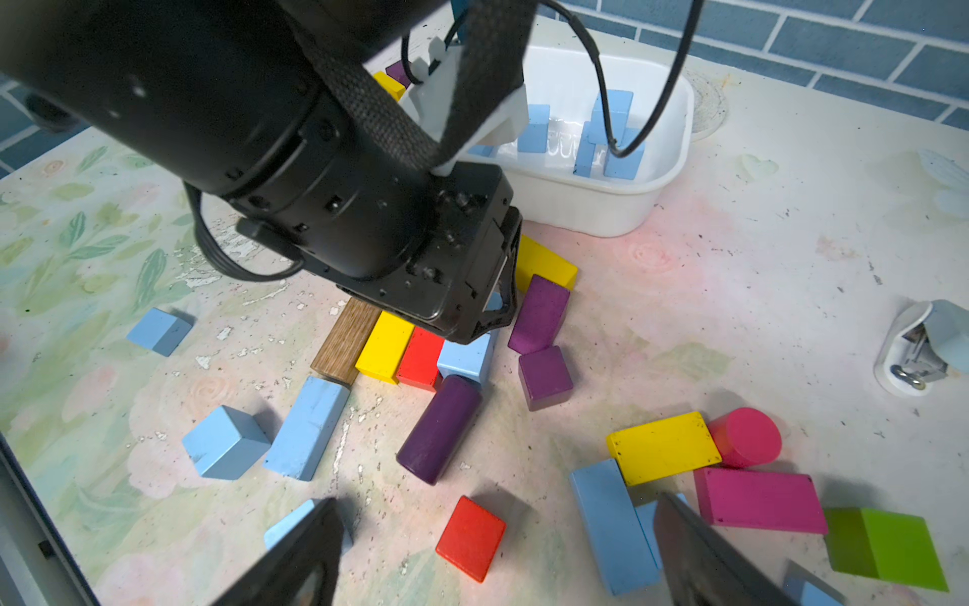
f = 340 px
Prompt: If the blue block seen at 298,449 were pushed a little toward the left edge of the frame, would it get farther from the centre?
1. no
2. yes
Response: 2. yes

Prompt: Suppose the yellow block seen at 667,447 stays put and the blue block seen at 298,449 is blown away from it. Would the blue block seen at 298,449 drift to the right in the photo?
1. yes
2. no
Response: 2. no

